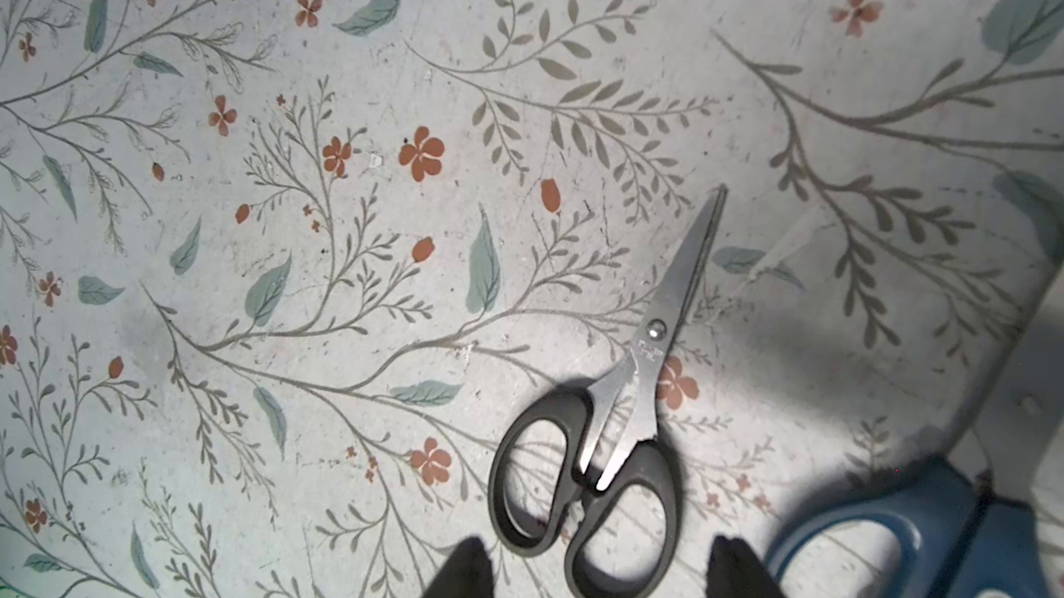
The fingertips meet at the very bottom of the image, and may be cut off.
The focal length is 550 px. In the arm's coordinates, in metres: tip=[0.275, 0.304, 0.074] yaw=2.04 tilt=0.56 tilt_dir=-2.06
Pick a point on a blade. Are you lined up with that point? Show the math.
Blade: at (1032, 393)
Going straight down, the gripper lands at: (687, 444)
Offset right in the image: about 0.078 m
Offset up in the image: about 0.022 m
Image right, in the arm's axes = (cos(yaw), sin(yaw)) = (cos(2.04), sin(2.04)) = (-0.452, 0.892)
Image up, in the arm's axes = (-sin(yaw), cos(yaw)) = (-0.892, -0.452)
Move = offset right * image right + offset up * image up = 0.078 * (-0.452, 0.892) + 0.022 * (-0.892, -0.452) = (-0.055, 0.060) m
New position = tip + move = (0.275, 0.304) + (-0.055, 0.060) = (0.220, 0.364) m
Distance to move = sqrt((-0.055)^2 + 0.060^2) = 0.081 m
Lined up (within 0.02 m)? 0.081 >= 0.02, so no
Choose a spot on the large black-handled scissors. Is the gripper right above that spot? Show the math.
Large black-handled scissors: at (612, 458)
Going straight down, the gripper lands at: (687, 444)
Offset right in the image: about -0.022 m
Offset up in the image: about -0.006 m
Image right, in the arm's axes = (cos(yaw), sin(yaw)) = (cos(2.04), sin(2.04)) = (-0.452, 0.892)
Image up, in the arm's axes = (-sin(yaw), cos(yaw)) = (-0.892, -0.452)
Move = offset right * image right + offset up * image up = -0.022 * (-0.452, 0.892) + (-0.006) * (-0.892, -0.452) = (0.015, -0.017) m
New position = tip + move = (0.275, 0.304) + (0.015, -0.017) = (0.290, 0.287) m
Distance to move = sqrt(0.015^2 + (-0.017)^2) = 0.023 m
Lined up (within 0.02 m)? 0.023 >= 0.02, so no
